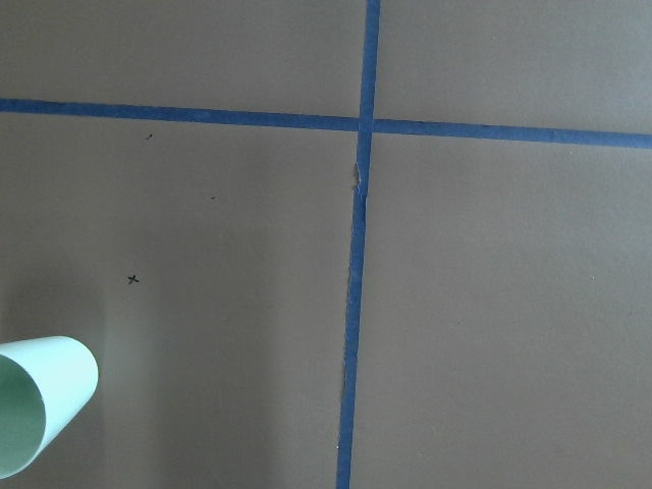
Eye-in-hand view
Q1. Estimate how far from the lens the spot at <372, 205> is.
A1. 35 cm

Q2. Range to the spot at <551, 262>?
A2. 35 cm

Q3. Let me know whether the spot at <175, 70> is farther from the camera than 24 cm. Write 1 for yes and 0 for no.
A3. 1

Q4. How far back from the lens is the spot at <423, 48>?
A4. 34 cm

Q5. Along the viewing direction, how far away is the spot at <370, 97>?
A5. 35 cm

